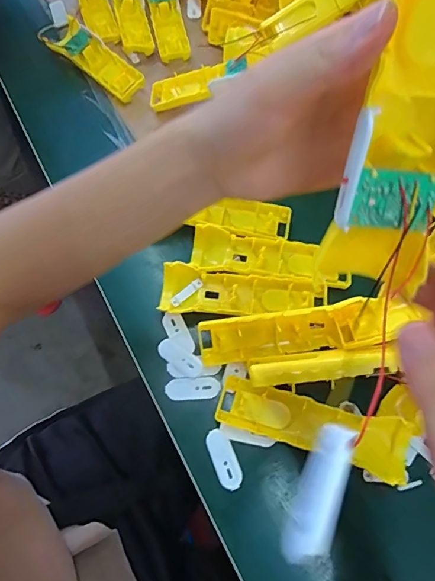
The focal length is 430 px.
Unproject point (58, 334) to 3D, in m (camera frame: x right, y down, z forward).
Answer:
(-0.451, 0.126, 1.210)

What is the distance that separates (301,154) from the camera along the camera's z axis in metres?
0.215

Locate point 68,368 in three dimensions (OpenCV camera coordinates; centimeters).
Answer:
(-41.6, 21.6, 118.6)

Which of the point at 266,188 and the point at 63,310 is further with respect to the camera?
the point at 63,310

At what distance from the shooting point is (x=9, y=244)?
11.72 inches

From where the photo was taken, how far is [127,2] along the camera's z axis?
59.9 cm

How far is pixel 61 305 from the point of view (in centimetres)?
122.8

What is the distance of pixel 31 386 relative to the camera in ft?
3.828

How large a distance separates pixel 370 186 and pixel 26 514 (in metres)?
0.357

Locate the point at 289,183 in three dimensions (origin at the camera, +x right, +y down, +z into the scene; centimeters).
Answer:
(3.8, -5.7, 22.6)

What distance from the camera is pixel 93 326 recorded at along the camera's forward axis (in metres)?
1.212

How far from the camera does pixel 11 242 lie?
0.974ft

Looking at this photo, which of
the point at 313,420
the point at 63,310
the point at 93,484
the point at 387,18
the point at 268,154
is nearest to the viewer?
the point at 387,18

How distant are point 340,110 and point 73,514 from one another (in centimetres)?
41.9

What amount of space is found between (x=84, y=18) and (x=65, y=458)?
0.588 metres

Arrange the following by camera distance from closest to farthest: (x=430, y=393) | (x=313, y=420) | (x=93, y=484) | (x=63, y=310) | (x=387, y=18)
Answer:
(x=387, y=18) < (x=430, y=393) < (x=313, y=420) < (x=93, y=484) < (x=63, y=310)

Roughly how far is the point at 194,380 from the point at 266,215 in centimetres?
19.2

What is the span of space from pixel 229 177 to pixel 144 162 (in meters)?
0.058

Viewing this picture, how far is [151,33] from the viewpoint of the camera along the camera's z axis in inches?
22.73

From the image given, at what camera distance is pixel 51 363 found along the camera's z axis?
1.189 m

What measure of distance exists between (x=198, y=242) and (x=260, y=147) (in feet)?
0.838
